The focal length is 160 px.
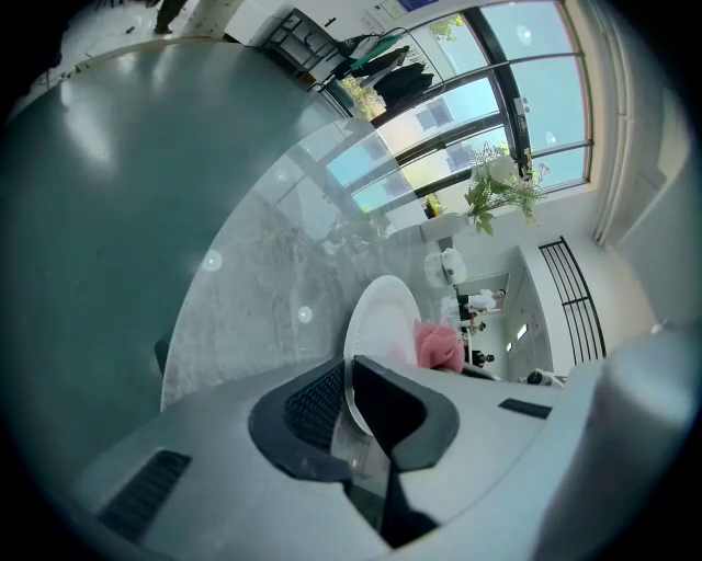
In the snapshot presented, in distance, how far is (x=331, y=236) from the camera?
13.6 centimetres

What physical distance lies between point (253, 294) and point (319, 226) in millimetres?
74

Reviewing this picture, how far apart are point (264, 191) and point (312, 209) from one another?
4.0 centimetres

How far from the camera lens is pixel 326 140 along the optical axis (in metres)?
0.16

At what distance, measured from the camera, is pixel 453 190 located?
289.2 centimetres

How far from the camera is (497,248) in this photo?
342.0cm

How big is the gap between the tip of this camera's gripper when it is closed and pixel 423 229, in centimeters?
41.5

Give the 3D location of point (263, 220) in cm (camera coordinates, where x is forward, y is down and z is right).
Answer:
(9.0, -3.4, -5.1)

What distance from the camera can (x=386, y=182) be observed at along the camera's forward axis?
29.8 centimetres

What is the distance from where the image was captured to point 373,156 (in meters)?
0.28

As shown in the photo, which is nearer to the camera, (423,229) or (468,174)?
(423,229)

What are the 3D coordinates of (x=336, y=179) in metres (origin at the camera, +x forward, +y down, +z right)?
(0.160, -0.104, -0.014)

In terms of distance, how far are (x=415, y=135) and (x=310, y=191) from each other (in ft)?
11.34

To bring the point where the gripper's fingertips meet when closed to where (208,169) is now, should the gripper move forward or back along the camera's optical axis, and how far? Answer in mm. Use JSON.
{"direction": "back", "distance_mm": 47}

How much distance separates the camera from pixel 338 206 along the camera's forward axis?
152mm

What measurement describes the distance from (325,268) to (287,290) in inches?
1.43

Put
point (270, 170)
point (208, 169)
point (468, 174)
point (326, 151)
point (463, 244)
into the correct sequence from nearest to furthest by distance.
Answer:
point (208, 169), point (270, 170), point (326, 151), point (468, 174), point (463, 244)

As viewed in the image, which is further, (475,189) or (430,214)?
(430,214)

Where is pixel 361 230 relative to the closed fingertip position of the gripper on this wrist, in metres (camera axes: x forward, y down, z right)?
(0.067, -0.105, 0.005)

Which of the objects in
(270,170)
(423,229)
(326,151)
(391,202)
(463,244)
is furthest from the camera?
(463,244)

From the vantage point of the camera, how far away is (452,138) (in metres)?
2.12

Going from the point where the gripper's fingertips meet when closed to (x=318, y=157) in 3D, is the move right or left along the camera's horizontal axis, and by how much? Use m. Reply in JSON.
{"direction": "left", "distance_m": 0.039}

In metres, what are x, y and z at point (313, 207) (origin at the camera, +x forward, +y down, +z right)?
(0.125, -0.056, -0.029)

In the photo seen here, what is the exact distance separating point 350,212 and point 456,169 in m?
3.76

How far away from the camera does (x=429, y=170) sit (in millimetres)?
2722

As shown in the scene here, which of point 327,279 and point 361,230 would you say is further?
point 361,230

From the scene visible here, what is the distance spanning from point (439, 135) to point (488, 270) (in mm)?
4007
